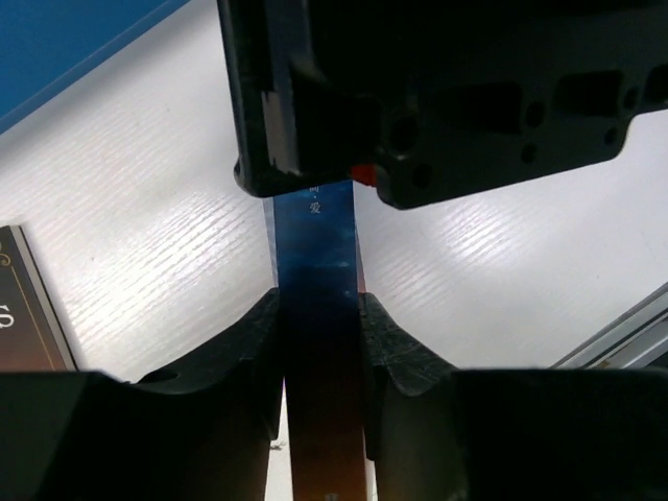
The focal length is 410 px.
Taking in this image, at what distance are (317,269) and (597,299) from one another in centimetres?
24.7

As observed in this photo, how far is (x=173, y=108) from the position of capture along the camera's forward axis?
245mm

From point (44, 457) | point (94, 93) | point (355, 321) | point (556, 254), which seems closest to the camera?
point (44, 457)

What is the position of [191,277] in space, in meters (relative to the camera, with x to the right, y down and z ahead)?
(-0.091, 0.013, 0.256)

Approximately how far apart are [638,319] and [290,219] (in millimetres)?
287

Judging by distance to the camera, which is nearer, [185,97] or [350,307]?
[350,307]

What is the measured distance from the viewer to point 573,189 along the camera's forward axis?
27.1 cm

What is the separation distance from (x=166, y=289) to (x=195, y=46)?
5.87 inches

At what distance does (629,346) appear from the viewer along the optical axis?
28.5 centimetres

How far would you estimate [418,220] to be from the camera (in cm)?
26.4

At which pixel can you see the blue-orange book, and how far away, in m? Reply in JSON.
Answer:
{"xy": [318, 360], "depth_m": 0.122}

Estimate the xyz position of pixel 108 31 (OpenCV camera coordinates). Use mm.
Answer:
(-130, -128, 230)

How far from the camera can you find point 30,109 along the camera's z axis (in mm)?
236

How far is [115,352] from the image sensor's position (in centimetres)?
25.7

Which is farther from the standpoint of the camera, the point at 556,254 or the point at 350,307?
the point at 556,254

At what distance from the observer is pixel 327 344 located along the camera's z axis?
0.400 feet

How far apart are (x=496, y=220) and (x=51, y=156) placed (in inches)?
11.02

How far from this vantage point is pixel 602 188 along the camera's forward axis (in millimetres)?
272
